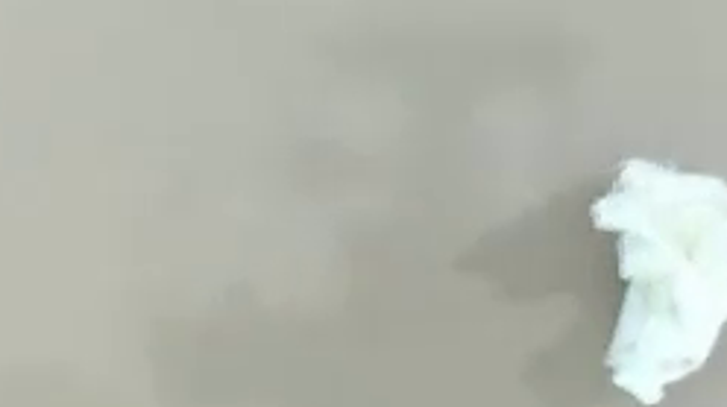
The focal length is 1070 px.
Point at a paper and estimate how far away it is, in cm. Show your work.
Position in the image: (675, 221)
Opposite edges: (661, 165), (678, 379)
Apparent size = sqrt((678 - 661)^2 + (379 - 165)^2) = 215 px
Real size ≈ 7.0 cm
Distance = focal length * real size / apparent size = 1070 * 7.0 / 215 = 34.8 cm
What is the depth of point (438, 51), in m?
0.333
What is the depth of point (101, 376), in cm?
34.9
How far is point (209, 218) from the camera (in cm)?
34.1
